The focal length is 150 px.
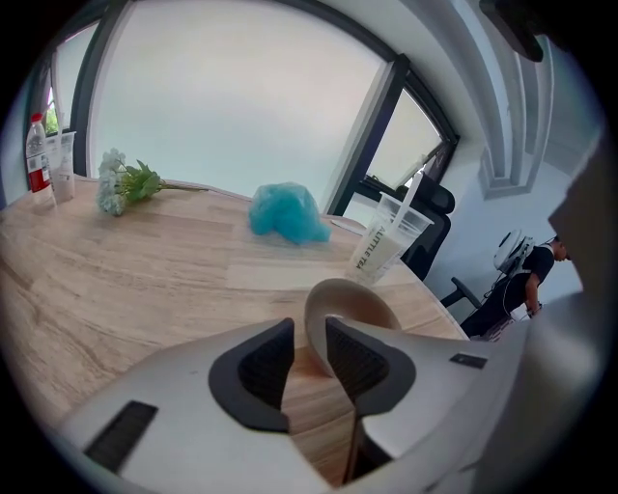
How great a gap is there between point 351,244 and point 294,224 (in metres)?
0.188

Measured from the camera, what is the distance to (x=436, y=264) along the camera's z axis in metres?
1.559

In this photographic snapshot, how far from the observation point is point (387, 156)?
3.166ft

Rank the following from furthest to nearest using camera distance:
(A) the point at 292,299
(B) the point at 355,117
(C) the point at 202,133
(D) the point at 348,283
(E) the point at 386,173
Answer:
(E) the point at 386,173 → (B) the point at 355,117 → (C) the point at 202,133 → (A) the point at 292,299 → (D) the point at 348,283

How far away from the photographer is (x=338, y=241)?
0.373m

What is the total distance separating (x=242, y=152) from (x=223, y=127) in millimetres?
151

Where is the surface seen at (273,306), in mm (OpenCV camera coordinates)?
(-39, 74, 158)

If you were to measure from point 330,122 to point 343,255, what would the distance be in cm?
72.8

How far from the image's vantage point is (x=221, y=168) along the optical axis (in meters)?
0.608

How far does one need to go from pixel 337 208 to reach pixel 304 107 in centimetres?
57.2

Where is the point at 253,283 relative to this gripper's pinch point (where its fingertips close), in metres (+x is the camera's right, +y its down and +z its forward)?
(-0.076, -0.002, 0.064)

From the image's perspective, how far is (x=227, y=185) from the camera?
26.21 inches

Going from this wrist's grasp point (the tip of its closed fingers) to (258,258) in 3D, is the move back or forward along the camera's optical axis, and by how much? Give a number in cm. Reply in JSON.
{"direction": "forward", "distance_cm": 10.5}

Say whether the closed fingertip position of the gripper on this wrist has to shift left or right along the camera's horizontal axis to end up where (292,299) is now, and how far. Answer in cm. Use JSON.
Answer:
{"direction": "left", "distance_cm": 2.7}

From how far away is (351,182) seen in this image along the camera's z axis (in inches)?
30.12

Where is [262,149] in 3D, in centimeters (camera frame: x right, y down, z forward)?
(-21.8, -45.5, 61.9)

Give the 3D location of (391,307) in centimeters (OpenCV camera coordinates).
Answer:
(15.1, 11.7, 22.6)

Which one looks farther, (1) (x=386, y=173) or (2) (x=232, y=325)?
(1) (x=386, y=173)

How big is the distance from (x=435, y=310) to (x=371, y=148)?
0.790 meters

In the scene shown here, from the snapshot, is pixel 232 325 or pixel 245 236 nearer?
pixel 232 325

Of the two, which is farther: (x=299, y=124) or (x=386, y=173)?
(x=386, y=173)

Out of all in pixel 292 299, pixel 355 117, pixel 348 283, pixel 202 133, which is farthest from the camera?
pixel 355 117

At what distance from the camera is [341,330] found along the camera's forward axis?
8.4 centimetres

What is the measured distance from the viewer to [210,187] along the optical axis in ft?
1.203

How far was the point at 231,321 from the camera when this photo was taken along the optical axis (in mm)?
124

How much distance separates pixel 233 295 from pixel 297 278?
94 mm

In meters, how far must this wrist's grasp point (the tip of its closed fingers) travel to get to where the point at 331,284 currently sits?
0.046
